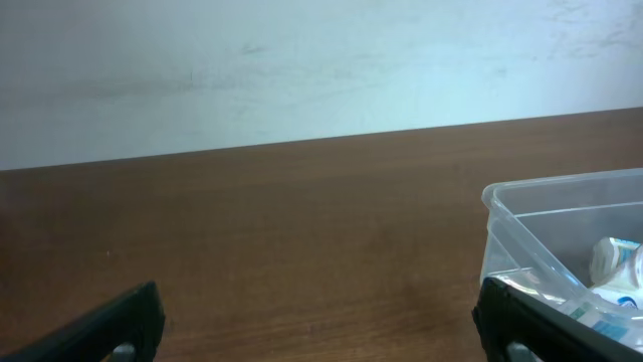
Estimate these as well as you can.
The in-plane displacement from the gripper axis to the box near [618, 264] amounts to 24 cm right and 10 cm down.
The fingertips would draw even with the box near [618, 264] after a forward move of 13 cm.
